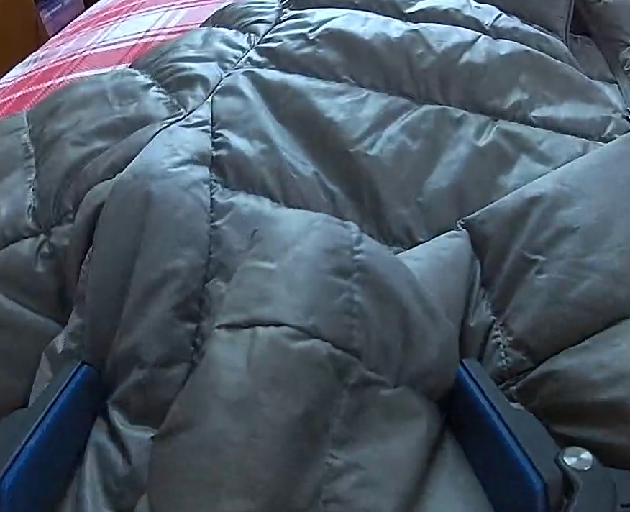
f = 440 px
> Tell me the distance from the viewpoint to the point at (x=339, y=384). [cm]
Its depth is about 8.4 cm.
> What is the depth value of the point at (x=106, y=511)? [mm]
The camera is 75 mm from the point at (x=106, y=511).
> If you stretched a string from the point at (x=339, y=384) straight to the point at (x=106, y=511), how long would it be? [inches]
Around 2.2 in.
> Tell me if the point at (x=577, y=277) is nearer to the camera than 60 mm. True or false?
false
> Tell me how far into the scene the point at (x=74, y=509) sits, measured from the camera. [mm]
Depth: 71 mm.
